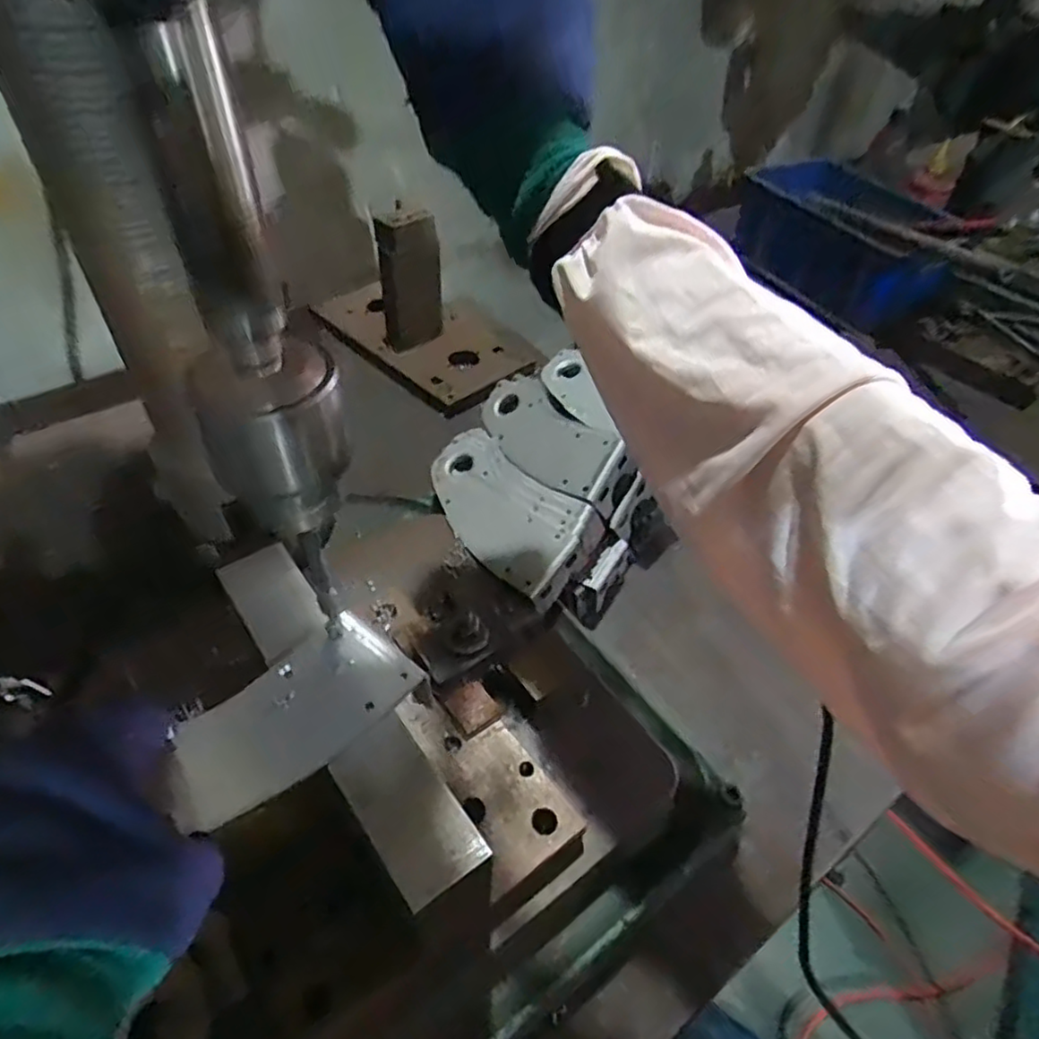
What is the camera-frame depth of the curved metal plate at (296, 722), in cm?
31.6
